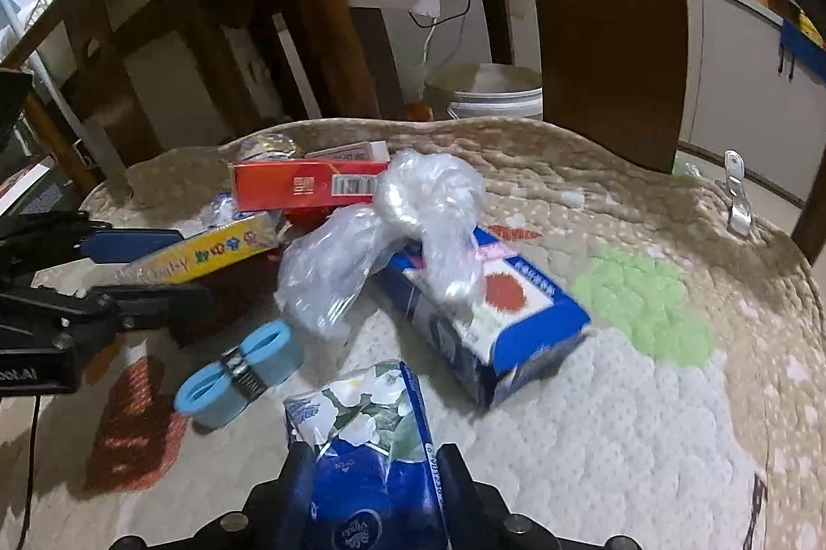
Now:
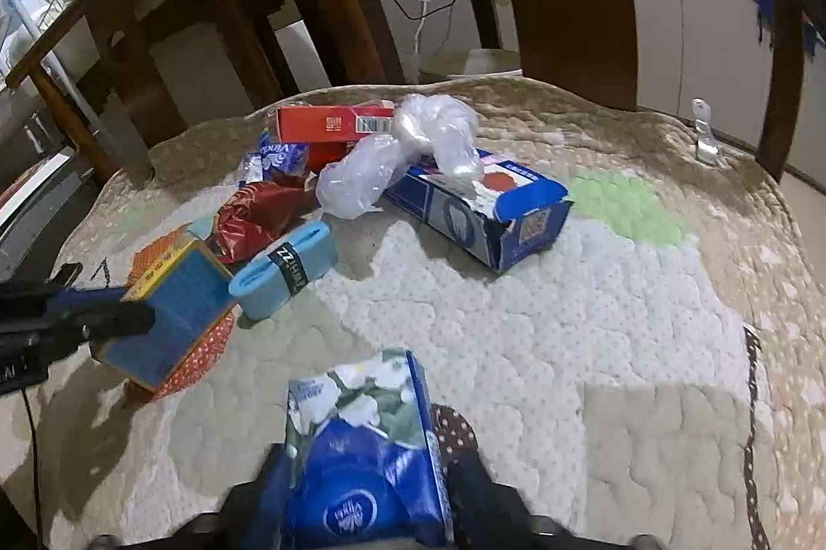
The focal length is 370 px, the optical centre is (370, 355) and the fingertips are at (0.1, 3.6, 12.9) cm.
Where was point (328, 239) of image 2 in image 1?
[288, 345]
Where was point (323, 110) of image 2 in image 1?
[292, 167]
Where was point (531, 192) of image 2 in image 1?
[542, 324]
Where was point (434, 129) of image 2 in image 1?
[428, 207]
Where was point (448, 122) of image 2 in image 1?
[447, 195]
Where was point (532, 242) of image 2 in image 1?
[534, 374]
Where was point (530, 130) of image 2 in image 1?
[546, 187]
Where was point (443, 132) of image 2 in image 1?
[439, 214]
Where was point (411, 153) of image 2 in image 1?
[396, 239]
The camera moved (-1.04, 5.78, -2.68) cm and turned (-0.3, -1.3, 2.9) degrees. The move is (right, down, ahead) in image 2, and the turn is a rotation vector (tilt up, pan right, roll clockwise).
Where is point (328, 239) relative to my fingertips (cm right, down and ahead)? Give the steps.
Same point in image 1: (288, 345)
Lens distortion: small
Without the rotation = (288, 345) rotated by (0.3, 1.3, -2.9) degrees = (296, 347)
Parallax in y = 347 − 239 = 108 px
Pixels from centre = 347 − 355 = -8 px
Depth = (focal length × move down − pixels from centre × move ahead) / parallax = (370 × 5.78 − (-8) × (-2.68)) / 108 = (2138.6 − 21.44) / 108 = 2117.16 / 108 = 19.6 cm
Right of the camera ≈ -2.4 cm
Down from the camera ≈ -6.4 cm
From the fingertips = (right, down, depth) − fingertips = (-2.4, -6.4, 19.6) − (0.1, 3.6, 12.9) = (-2.5, -10.0, 6.7) cm
Would the fingertips close on that exact spot? no
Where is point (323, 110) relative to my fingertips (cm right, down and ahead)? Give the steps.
Same point in image 1: (292, 167)
Lens distortion: too large to triangulate
Depth by eye ≈ 17.9 cm
Right of the camera ≈ -2.8 cm
Down from the camera ≈ -14.2 cm
From the fingertips = (right, down, depth) − fingertips = (-2.8, -14.2, 17.9) − (0.1, 3.6, 12.9) = (-2.9, -17.8, 5.0) cm
Would the fingertips close on that exact spot? no
